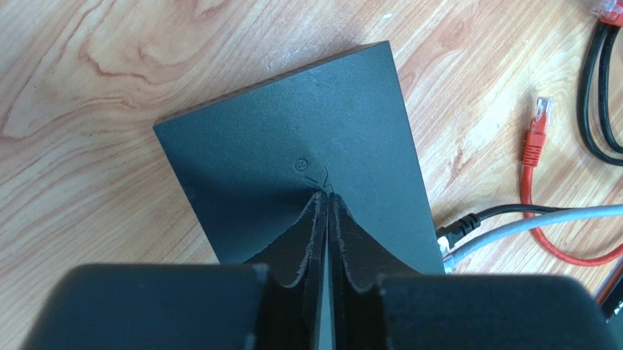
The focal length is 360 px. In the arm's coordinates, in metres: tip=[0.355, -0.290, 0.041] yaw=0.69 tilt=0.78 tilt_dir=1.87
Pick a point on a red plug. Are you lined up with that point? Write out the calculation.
Red plug: at (614, 10)
Spot straight below the gripper: (305, 187)
Error right in the picture ≈ 0.189 m
Error up in the picture ≈ 0.099 m
Picture right, in the arm's axes = (cos(yaw), sin(yaw)) = (cos(0.69), sin(0.69)) = (0.771, 0.637)
Picture up, in the arm's axes = (-sin(yaw), cos(yaw)) = (-0.637, 0.771)
Move = error right × picture right + error up × picture up = 0.189 × (0.771, 0.637) + 0.099 × (-0.637, 0.771) = (0.083, 0.197) m
Goal = tip + move = (0.355, -0.290) + (0.083, 0.197) = (0.438, -0.093) m
Distance to move = √(0.083² + 0.197²) = 0.214 m
Lined up (within 0.02 m)? 0.214 ≥ 0.02, so no
